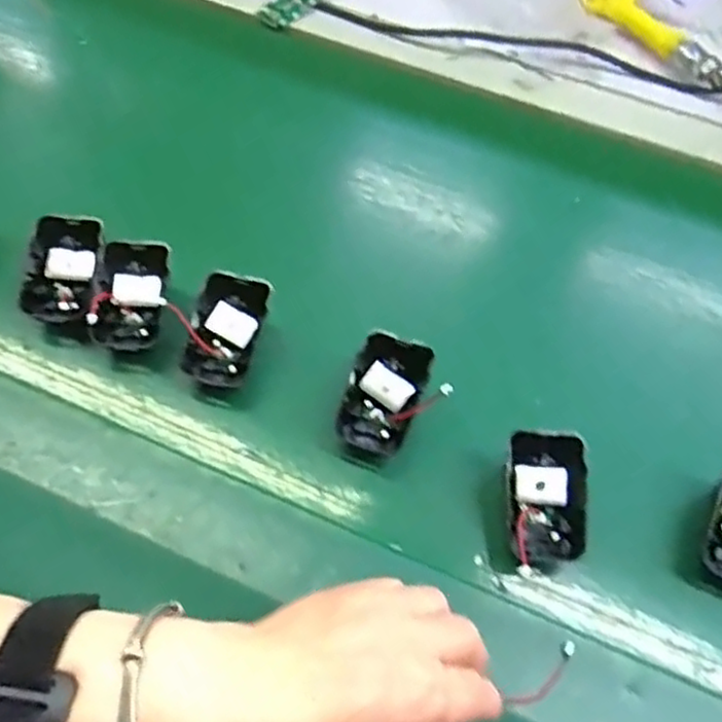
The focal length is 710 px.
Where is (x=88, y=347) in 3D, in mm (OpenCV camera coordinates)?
(-173, -9, 450)

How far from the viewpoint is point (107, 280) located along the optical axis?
1.472 feet

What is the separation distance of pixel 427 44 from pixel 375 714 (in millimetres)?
553

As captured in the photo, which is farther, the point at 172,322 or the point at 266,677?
the point at 172,322

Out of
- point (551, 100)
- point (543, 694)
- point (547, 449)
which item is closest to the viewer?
point (543, 694)

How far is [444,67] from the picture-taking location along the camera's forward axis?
2.035 feet

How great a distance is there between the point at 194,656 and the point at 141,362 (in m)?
0.224

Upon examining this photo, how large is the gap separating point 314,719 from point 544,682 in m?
0.156

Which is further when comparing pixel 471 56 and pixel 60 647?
pixel 471 56

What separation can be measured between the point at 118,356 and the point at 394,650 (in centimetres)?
26.2

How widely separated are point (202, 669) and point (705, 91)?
0.601m

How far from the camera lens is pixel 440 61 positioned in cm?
62.2

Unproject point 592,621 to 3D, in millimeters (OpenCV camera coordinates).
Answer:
(122, 138, 373)

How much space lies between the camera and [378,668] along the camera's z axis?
262mm

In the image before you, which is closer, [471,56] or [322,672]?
[322,672]

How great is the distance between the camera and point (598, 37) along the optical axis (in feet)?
2.151

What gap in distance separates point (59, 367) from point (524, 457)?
0.956ft

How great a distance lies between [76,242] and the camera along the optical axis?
18.01 inches

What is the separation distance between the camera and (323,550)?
386mm

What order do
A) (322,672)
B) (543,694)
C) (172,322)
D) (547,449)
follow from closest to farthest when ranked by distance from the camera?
(322,672) < (543,694) < (547,449) < (172,322)

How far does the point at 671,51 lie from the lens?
623mm

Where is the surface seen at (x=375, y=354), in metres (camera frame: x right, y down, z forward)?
(0.009, -0.004, 0.424)

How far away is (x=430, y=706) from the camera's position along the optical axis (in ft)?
0.849
